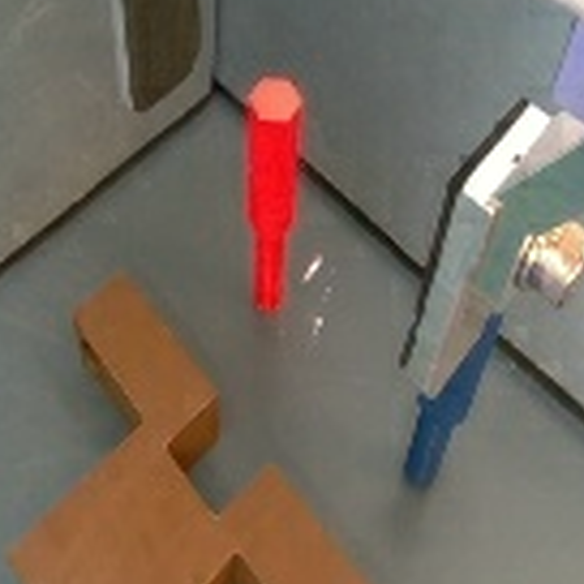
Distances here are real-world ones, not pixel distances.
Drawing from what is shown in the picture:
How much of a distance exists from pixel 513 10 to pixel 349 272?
133 mm

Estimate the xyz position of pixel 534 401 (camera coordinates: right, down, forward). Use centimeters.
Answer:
(12.0, 4.1, 34.2)

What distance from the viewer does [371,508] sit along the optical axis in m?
0.31

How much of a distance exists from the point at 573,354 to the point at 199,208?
20.7cm

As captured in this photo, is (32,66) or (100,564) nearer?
(100,564)

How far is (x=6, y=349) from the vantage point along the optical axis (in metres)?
0.33

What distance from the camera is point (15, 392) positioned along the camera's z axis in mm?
322

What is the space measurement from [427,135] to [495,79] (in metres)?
0.04

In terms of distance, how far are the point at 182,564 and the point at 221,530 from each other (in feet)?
0.06

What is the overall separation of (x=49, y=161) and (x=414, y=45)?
0.645ft

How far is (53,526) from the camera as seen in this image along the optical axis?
259 millimetres

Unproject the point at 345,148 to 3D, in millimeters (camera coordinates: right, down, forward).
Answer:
(29, -60, 381)

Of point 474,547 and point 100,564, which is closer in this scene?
point 100,564

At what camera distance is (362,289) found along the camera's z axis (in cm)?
37.0

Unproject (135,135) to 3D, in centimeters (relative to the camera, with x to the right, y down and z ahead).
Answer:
(-9.4, -7.0, 39.9)

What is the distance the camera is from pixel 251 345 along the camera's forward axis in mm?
346

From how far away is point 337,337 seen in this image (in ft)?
1.16

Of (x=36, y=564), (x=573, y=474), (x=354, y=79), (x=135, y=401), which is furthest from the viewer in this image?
(x=354, y=79)

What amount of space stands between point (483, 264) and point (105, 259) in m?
0.29

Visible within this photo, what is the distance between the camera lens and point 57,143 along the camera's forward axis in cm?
36.3

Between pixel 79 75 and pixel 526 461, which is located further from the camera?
pixel 79 75

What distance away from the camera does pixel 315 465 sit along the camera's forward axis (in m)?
0.32

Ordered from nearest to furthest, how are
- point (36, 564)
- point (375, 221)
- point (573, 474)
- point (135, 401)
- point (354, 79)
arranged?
point (36, 564) → point (135, 401) → point (573, 474) → point (354, 79) → point (375, 221)
